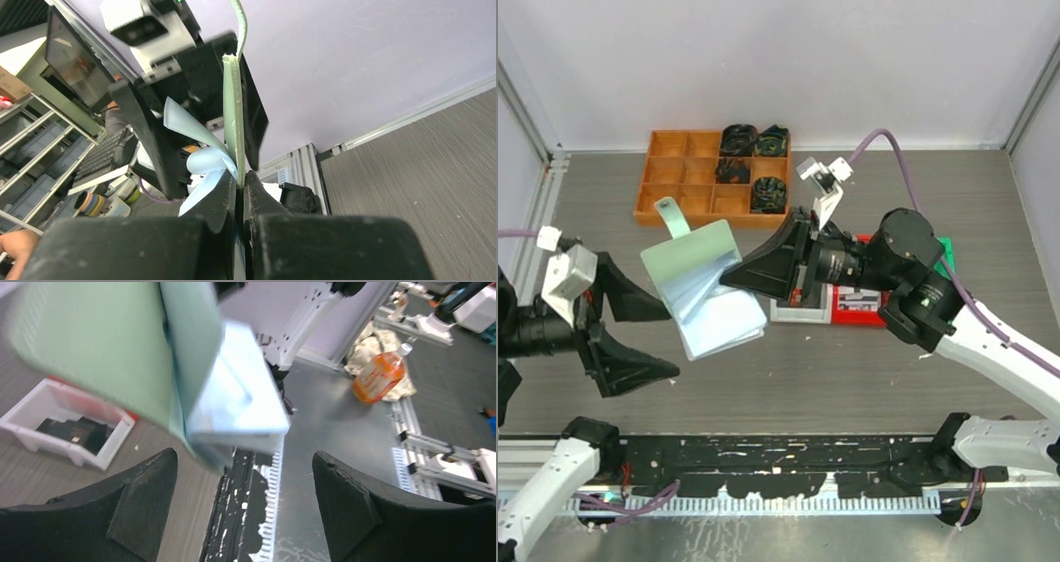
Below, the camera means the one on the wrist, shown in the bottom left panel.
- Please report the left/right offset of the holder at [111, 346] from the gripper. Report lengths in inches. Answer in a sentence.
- The lateral offset of the holder at [111, 346] from the gripper fingertips is 1.7 in to the left.
